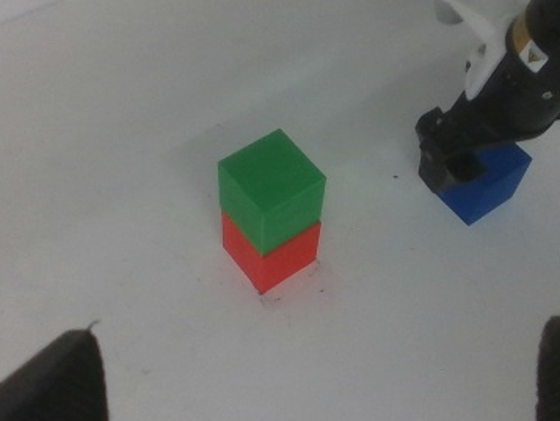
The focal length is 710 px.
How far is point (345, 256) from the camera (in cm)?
53.6
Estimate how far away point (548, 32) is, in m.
0.385
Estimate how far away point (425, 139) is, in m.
0.535
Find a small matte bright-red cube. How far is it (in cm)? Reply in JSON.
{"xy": [269, 269], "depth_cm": 49.2}
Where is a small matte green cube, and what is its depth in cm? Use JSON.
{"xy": [272, 183], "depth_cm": 44.4}
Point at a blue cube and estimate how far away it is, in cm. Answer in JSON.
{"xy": [474, 198], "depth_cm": 53.7}
